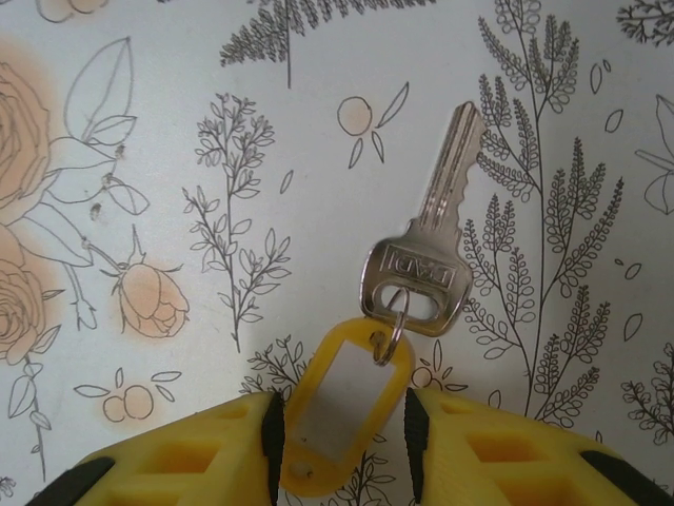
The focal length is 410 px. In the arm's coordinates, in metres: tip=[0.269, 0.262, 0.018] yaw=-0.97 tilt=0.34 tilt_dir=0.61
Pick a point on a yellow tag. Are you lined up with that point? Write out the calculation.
Yellow tag: pixel (338, 407)
Where the gripper would land: (345, 396)
Gap right in the image ≈ -0.002 m
Gap up in the image ≈ -0.002 m
Image right, in the arm's axes = (cos(yaw), sin(yaw)) = (cos(-0.97), sin(-0.97)) = (0.565, -0.825)
Image up, in the arm's axes = (-sin(yaw), cos(yaw)) = (0.825, 0.565)
Move = gap right × image right + gap up × image up = -0.002 × (0.565, -0.825) + (-0.002) × (0.825, 0.565) = (-0.003, 0.001) m
Goal = tip + move = (0.269, 0.262) + (-0.003, 0.001) = (0.266, 0.263) m
Distance to move = √((-0.003)² + 0.001²) = 0.003 m
Lined up (within 0.02 m)? 0.003 < 0.02, so yes
